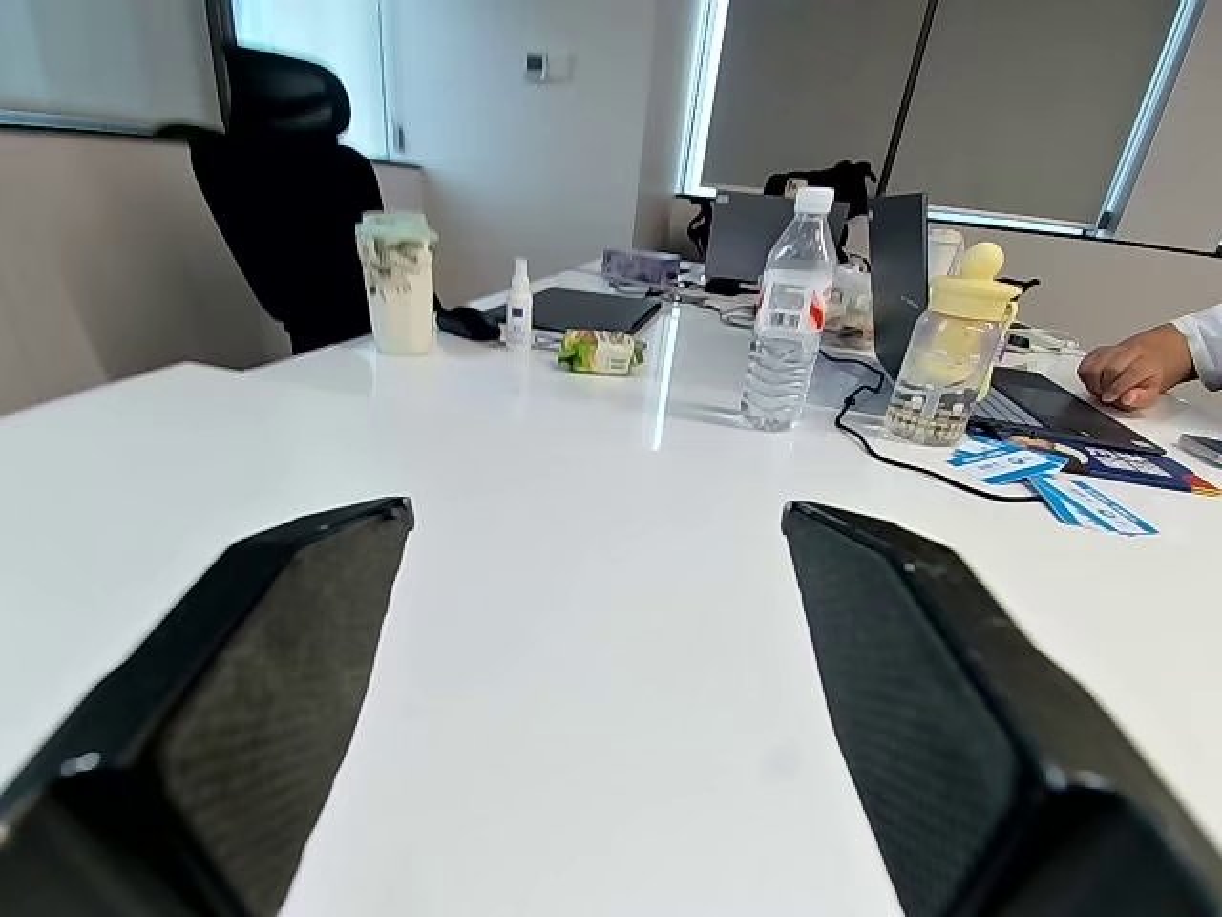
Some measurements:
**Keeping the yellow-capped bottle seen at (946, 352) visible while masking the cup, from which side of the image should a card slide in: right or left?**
Left.

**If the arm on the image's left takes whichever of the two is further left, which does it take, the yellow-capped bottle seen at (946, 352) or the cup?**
The cup.

